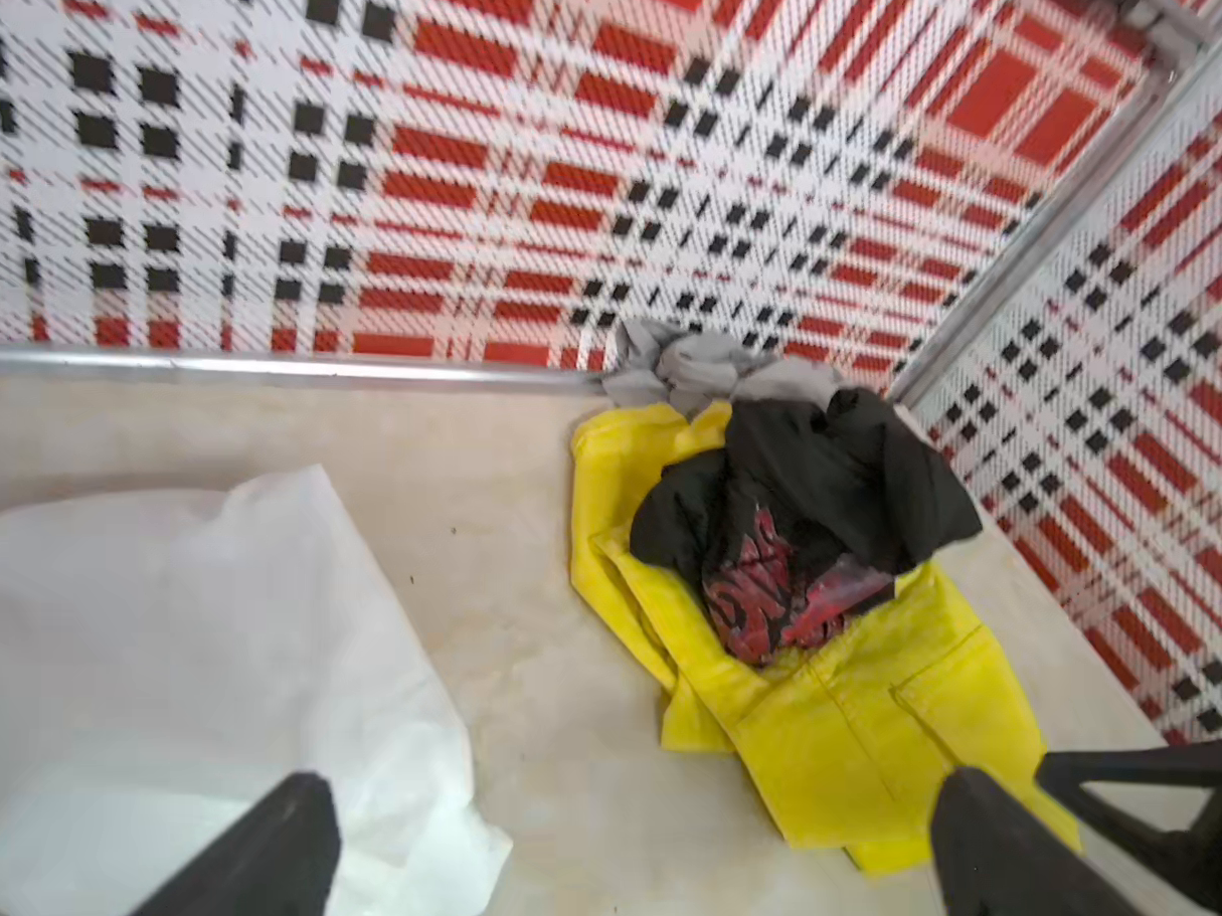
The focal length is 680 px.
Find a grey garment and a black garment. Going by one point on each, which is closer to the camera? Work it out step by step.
Grey garment: at (677, 366), depth ~ 66.5 cm
Black garment: at (792, 521), depth ~ 47.2 cm
Compare the depths: 47.2 < 66.5
Closer: black garment
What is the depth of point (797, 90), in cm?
55.7
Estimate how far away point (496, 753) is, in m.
0.390
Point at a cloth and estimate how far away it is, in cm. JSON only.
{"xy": [7, 726], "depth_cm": 23.9}
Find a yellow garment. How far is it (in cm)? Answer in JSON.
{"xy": [852, 722], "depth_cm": 43.5}
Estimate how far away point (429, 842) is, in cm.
29.1
